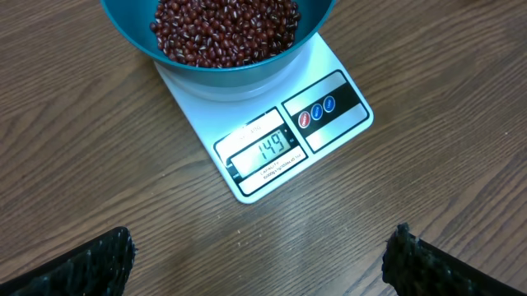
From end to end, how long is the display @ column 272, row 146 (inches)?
2.0

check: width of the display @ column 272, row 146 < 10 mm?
no

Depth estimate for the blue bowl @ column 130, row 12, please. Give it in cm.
20.1

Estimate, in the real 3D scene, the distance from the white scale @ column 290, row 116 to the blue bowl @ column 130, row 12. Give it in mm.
152

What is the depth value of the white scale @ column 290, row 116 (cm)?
24.6

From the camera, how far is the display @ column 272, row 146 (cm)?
24.2

